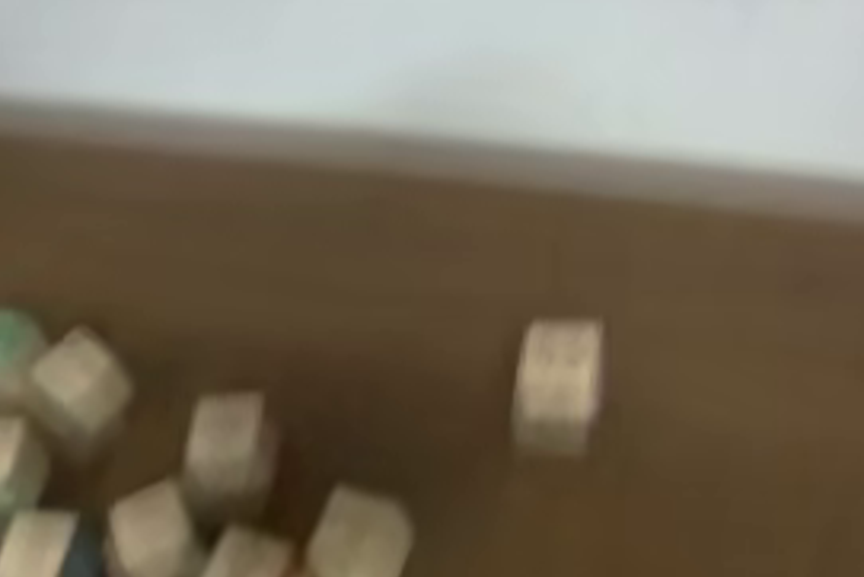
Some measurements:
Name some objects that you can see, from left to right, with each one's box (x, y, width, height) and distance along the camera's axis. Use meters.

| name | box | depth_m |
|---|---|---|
| wooden cube | [29, 328, 105, 131] | 0.483 |
| wooden cube | [182, 392, 95, 131] | 0.447 |
| wooden cube | [513, 319, 90, 137] | 0.433 |

